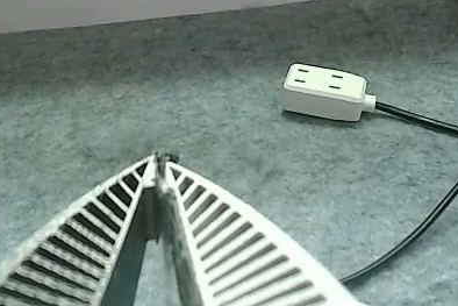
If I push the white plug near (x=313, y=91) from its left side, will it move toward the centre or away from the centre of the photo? Away from the centre.
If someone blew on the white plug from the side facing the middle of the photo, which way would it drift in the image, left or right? Right.
